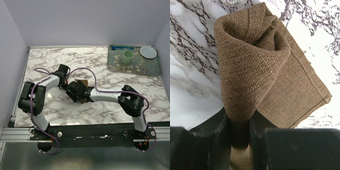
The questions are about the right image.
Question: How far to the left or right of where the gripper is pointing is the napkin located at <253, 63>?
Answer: Right by 1.0 cm.

